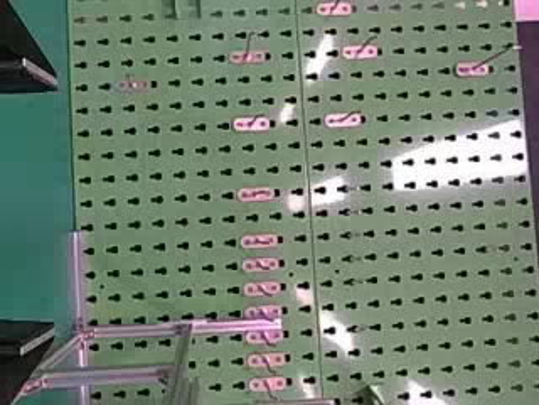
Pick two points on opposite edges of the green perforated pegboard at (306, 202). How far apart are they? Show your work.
Real size: about 97.8 cm
Endpoints: (78, 202), (529, 202)
Size in the image = 529 - 78 = 451 px
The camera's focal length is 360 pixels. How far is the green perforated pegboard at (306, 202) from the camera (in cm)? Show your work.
Depth = focal length * real size / size in the image = 360 * 97.8 / 451 = 78.1 cm
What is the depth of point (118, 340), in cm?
73.7
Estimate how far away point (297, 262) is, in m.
0.765
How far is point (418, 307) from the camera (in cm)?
76.6
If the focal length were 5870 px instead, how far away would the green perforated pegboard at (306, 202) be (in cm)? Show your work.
Depth = focal length * real size / size in the image = 5870 * 97.8 / 451 = 1272.9 cm
